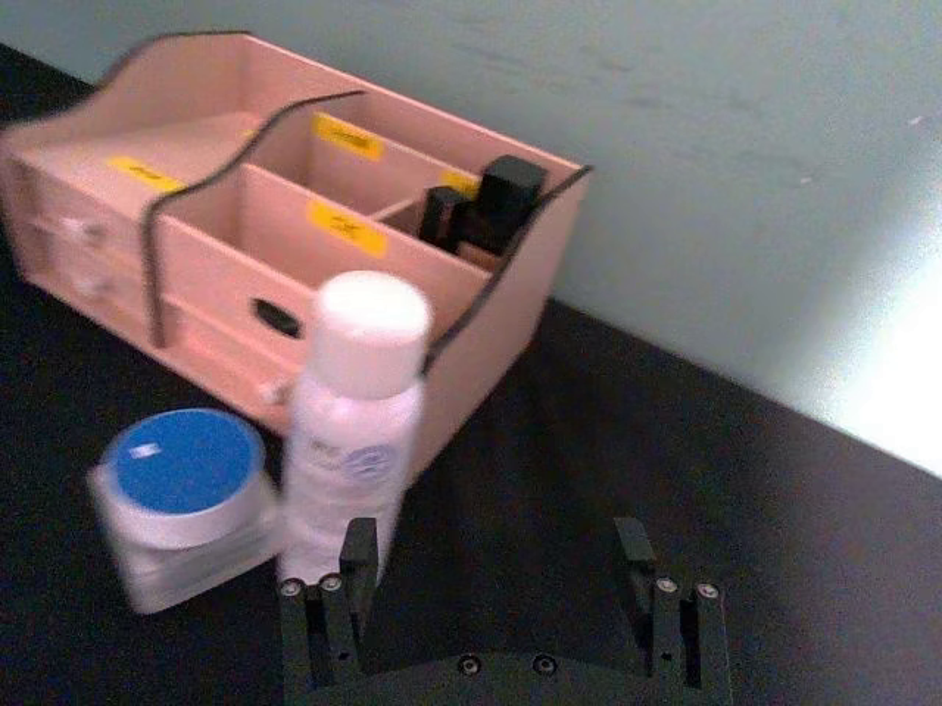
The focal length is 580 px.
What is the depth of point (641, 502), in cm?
33.5
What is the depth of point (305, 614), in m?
0.130
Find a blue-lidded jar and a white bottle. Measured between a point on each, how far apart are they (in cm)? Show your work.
Blue-lidded jar: pixel (184, 502), depth ≈ 21.3 cm
White bottle: pixel (351, 427), depth ≈ 18.0 cm
Offset in the image plane ≈ 7.6 cm
Depth offset = 21.3 - 18.0 = 3.3 cm
Total distance = √(offset in the image plane² + depth offset²) = √(7.6² + 3.3²) = 8.3 cm
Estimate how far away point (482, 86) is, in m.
0.453
